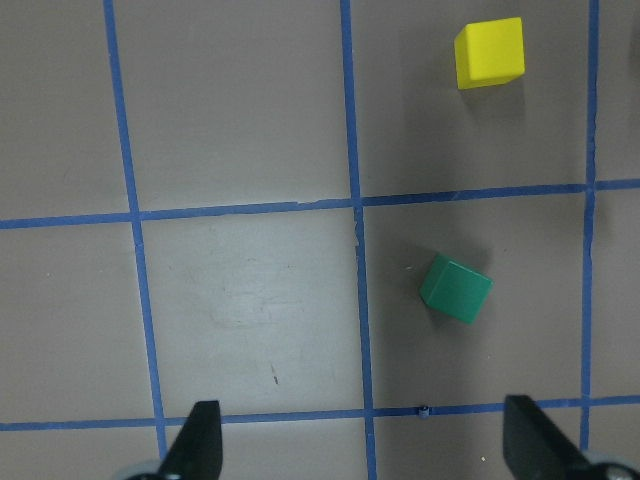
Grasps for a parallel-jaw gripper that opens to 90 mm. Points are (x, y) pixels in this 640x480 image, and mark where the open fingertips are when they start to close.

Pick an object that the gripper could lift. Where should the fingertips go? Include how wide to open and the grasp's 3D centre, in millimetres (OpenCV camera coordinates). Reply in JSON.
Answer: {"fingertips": [[436, 317], [474, 250]], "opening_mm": 83, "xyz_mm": [135, 49, 497]}

